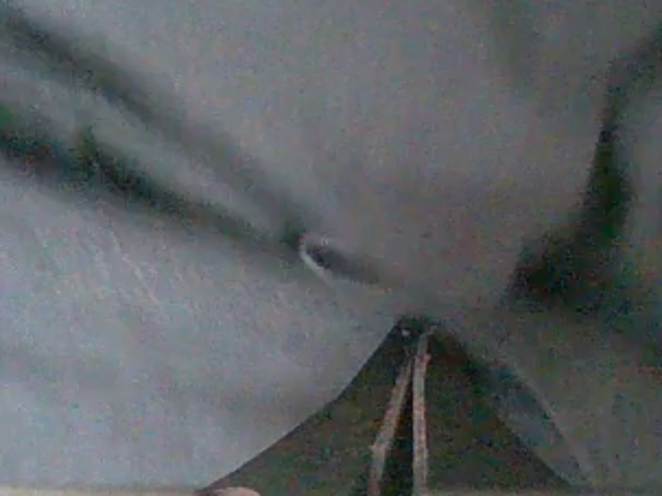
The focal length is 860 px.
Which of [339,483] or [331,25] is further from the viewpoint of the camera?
[331,25]

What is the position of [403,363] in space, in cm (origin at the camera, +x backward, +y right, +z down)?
(-12.2, 1.0, 1.6)

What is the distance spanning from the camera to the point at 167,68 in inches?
5.24

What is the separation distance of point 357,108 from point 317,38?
0.011m

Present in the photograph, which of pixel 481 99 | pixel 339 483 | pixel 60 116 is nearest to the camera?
pixel 339 483

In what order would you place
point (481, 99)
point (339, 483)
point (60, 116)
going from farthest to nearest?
point (60, 116), point (481, 99), point (339, 483)

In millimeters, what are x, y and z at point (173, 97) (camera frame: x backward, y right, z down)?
(-135, -24, -23)

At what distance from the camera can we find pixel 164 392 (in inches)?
6.29

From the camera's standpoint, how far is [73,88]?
0.459ft

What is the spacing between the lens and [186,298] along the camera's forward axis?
150 millimetres

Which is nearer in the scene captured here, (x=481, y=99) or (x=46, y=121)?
(x=481, y=99)

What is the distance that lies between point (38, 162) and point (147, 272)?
0.084 ft

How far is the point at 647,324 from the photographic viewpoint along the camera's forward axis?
0.128 m

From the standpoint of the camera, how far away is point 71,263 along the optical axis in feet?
0.507

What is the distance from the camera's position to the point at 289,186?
5.35 inches

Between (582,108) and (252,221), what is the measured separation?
0.057 meters

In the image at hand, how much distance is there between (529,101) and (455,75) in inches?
0.44

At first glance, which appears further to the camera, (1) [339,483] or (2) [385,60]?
(2) [385,60]

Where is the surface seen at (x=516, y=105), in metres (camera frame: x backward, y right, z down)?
(-0.120, 0.026, -0.020)

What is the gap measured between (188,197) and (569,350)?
0.067 meters

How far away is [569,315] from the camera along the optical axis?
0.133m

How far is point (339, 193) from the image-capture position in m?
0.134

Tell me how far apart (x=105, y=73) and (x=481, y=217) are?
2.45 inches
